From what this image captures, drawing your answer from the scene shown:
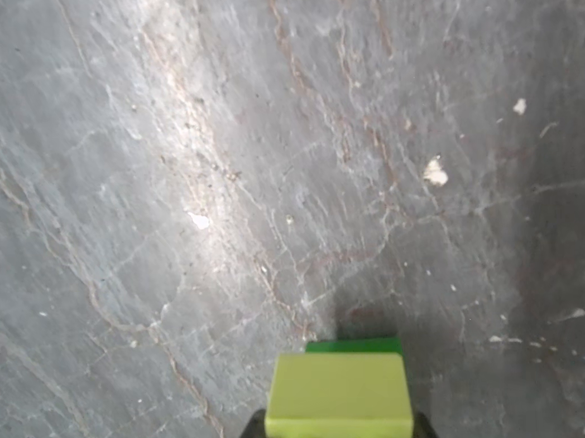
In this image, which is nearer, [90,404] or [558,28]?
[558,28]

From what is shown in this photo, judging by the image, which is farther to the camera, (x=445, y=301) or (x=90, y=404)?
(x=90, y=404)

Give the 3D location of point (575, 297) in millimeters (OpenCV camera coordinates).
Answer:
(90, 23, 107)

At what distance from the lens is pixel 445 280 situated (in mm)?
113

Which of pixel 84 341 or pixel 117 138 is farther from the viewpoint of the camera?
pixel 84 341

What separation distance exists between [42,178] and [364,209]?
0.097m

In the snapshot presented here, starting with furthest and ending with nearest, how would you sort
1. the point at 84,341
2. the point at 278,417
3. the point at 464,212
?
the point at 84,341
the point at 464,212
the point at 278,417

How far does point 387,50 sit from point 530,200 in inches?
2.27

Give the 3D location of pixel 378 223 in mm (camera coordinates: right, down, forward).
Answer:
(27, 1, 111)

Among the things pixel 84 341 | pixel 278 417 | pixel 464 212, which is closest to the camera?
pixel 278 417

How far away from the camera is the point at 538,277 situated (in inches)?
4.24

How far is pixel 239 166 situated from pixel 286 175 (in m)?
0.014

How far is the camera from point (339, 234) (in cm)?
11.4

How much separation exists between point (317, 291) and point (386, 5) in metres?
0.080

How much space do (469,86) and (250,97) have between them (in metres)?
0.060

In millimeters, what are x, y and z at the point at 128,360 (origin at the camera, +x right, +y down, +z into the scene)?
(-56, 47, 143)

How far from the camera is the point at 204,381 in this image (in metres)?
0.141

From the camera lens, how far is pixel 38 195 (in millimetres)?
127

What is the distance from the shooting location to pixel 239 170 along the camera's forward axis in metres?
0.113

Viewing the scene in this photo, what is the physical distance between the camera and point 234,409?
0.143 m

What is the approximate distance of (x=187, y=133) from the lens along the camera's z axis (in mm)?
113

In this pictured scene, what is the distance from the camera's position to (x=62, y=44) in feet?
0.364

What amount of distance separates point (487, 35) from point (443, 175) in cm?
3.6
